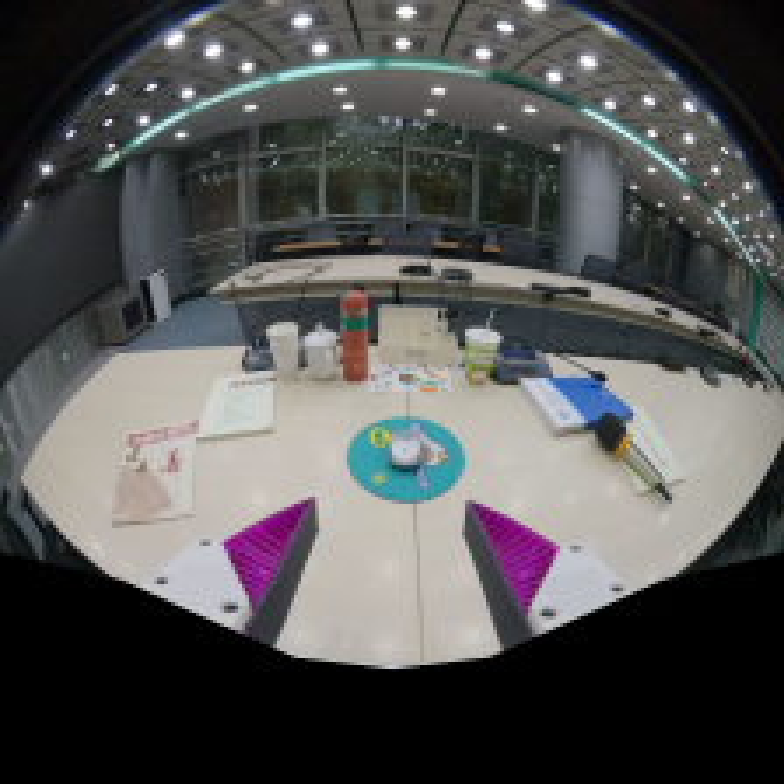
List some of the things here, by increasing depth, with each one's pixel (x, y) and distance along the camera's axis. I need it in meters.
- red and white booklet: [155, 474], 0.467 m
- black microphone: [614, 435], 0.530 m
- white computer mouse: [404, 449], 0.534 m
- round teal mouse pad: [365, 460], 0.556 m
- white notebook: [243, 404], 0.673 m
- red thermos bottle: [351, 306], 0.678 m
- white paper cup: [281, 337], 0.700 m
- white paper cup: [481, 344], 0.706 m
- white lidded mug: [320, 344], 0.719 m
- sticker sheet: [383, 376], 0.809 m
- black microphone: [253, 358], 0.824 m
- beige box: [404, 334], 0.877 m

